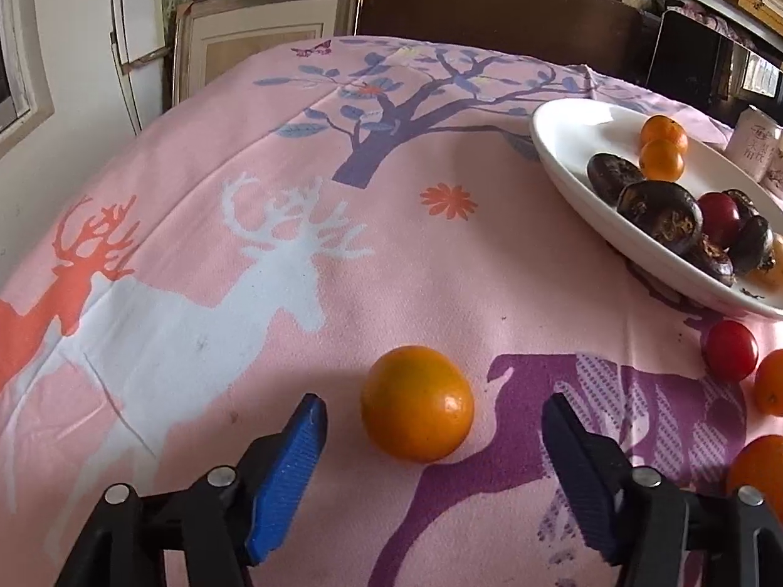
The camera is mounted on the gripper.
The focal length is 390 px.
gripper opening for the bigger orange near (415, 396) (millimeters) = 33
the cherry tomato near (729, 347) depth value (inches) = 5.6
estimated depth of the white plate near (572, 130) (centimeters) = 27.5
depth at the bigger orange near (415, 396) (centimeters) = 10.1
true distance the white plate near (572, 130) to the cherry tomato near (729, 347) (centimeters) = 20.9
